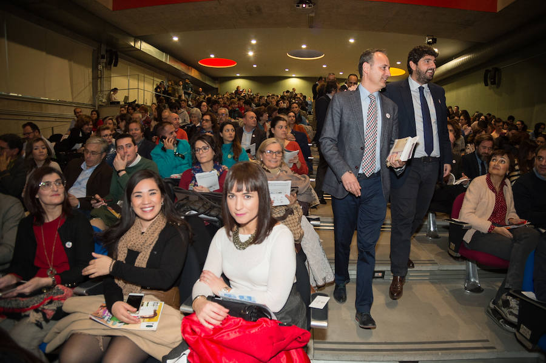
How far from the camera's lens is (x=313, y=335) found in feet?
7.73

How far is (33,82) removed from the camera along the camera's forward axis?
870 cm

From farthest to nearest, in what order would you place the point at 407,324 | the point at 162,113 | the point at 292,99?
the point at 292,99
the point at 162,113
the point at 407,324

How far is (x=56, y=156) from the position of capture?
18.7 feet

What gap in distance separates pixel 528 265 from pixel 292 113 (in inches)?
196

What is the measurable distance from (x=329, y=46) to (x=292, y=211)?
12542mm

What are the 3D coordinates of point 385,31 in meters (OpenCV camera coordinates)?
(3.49, -4.65, 9.85)

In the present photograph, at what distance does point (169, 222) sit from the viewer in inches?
74.0

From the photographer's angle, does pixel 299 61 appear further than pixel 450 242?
Yes

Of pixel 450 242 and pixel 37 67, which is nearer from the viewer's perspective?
pixel 450 242

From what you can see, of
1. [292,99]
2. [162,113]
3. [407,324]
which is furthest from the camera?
[292,99]

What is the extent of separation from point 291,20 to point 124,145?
7.71 m

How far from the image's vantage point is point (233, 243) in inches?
61.8

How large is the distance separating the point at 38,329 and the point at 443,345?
2539 millimetres

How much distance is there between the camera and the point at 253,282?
1.52 meters

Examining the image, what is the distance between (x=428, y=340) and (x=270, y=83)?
73.0 feet

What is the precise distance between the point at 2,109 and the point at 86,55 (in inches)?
161

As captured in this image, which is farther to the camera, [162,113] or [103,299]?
[162,113]

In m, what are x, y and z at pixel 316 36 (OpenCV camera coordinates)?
(1.63, -5.43, 11.91)

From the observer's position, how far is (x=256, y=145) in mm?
5383

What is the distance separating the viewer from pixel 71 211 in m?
2.06

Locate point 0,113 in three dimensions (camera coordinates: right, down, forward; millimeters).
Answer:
(-6379, -1604, 7434)

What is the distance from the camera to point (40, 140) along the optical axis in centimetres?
359
